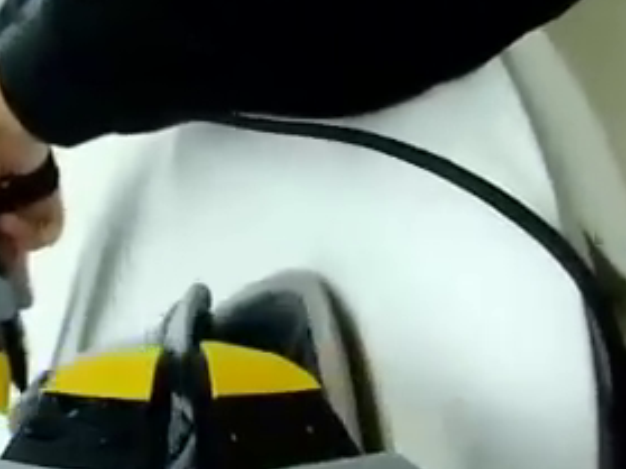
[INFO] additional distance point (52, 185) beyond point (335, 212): 5 in
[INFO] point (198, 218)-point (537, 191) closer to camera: point (537, 191)
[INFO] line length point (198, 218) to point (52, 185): 6 in
